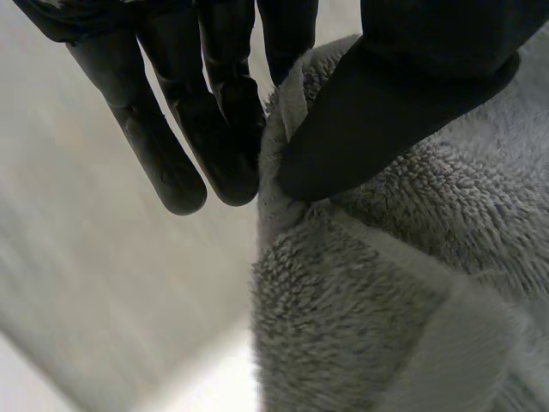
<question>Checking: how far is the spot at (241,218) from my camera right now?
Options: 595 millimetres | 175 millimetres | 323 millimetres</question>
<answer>595 millimetres</answer>
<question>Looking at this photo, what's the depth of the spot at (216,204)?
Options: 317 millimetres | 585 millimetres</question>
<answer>585 millimetres</answer>
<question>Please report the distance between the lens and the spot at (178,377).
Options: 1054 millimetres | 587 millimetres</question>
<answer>587 millimetres</answer>
